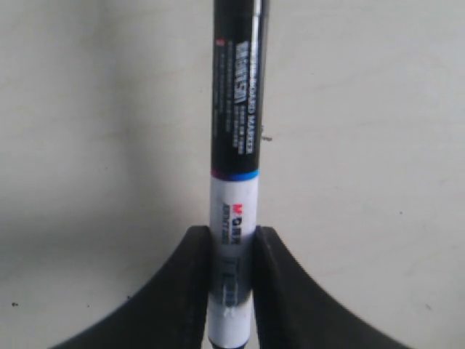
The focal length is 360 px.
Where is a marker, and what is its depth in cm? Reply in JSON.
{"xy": [240, 39], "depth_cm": 8.7}
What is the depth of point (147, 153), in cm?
13.0
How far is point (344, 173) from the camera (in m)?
0.136
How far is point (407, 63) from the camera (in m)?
0.126
